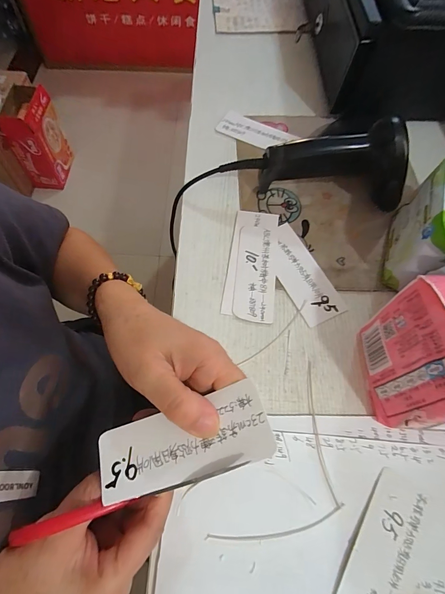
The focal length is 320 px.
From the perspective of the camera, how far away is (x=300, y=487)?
25.1cm

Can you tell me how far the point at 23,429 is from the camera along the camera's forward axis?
0.214m

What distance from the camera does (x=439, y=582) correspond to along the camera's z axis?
0.236 m

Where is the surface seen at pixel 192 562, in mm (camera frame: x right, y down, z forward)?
(-23, 187, 223)

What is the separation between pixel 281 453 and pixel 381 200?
284 millimetres

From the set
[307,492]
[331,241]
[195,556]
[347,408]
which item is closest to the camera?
[195,556]

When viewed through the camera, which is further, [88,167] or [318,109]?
[88,167]

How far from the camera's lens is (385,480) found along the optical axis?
259 mm

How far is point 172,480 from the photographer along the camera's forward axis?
0.183 meters

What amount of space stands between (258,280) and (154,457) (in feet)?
0.622

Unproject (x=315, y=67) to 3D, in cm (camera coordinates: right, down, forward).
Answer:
(12.4, -31.5, 44.9)

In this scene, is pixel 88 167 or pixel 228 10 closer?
pixel 228 10

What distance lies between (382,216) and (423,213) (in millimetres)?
76

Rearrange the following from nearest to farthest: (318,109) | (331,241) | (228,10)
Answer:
(331,241)
(318,109)
(228,10)

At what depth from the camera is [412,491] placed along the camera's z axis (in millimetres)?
258

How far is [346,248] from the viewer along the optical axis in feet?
1.142

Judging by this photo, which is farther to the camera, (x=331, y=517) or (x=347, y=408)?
(x=347, y=408)

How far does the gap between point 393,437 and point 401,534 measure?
0.216 feet

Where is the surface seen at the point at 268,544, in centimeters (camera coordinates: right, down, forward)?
(3.1, 17.8, 23.3)

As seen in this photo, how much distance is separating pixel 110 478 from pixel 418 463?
0.237 metres

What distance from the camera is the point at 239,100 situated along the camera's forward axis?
1.439ft

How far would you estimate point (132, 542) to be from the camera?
0.608ft

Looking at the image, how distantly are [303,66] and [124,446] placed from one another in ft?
1.719
